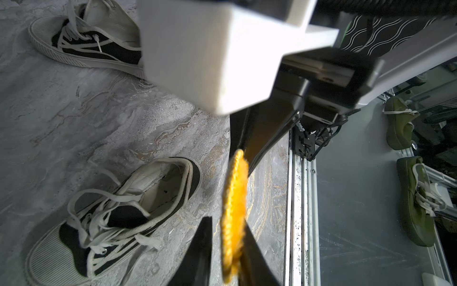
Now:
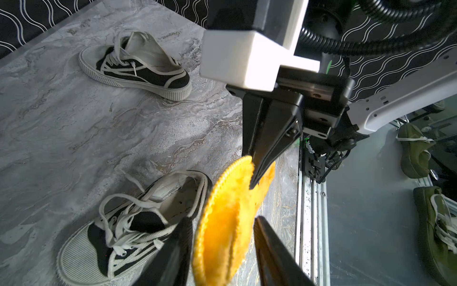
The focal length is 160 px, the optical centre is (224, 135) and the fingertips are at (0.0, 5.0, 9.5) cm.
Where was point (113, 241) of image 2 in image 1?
[88, 241]
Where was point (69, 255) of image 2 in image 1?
[39, 259]
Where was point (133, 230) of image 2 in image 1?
[111, 226]
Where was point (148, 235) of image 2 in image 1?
[128, 231]
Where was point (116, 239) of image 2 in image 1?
[92, 238]
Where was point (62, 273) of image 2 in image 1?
[32, 280]
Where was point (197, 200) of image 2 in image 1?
[182, 188]
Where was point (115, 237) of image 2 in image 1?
[90, 236]
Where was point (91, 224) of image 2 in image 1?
[63, 224]
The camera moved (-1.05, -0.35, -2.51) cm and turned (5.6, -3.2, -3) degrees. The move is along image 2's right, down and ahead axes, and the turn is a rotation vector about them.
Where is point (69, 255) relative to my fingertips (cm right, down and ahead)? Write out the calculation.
In image 1: (39, 259)
Lens distortion: small
With the camera's turn undone = (39, 259) rotated by (-5.6, 3.2, 3) degrees = (39, 267)
Parallax in x = 39 − 69 = -30 px
Pixels from centre = 39 − 224 = -185 px
Depth = (focal length × move right − pixels from centre × move ahead) / parallax = (160 × (-1.05) − (-185) × (-2.51)) / (-30) = (-168 − 464.35) / (-30) = -632.35 / (-30) = 21.1 cm
Right of the camera ≈ -20.5 cm
Down from the camera ≈ 14.9 cm
Offset = (right, down, depth) − fingertips = (-20.5, 14.9, 21.1) − (0.0, 5.0, 9.5) = (-20.5, 9.9, 11.6) cm
Between the fingers? no
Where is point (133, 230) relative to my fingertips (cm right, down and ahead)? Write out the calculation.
In image 1: (111, 226)
Lens distortion: small
With the camera's turn undone = (111, 226) rotated by (-5.6, 3.2, 3) degrees = (113, 238)
Parallax in x = 113 − 133 = -20 px
Pixels from centre = 113 − 224 = -111 px
Depth = (focal length × move right − pixels from centre × move ahead) / parallax = (160 × (-1.05) − (-111) × (-2.51)) / (-20) = (-168 − 278.61) / (-20) = -446.61 / (-20) = 22.3 cm
Right of the camera ≈ -12.7 cm
Down from the camera ≈ 12.3 cm
Offset = (right, down, depth) − fingertips = (-12.7, 12.3, 22.3) − (0.0, 5.0, 9.5) = (-12.7, 7.3, 12.8) cm
Between the fingers? no
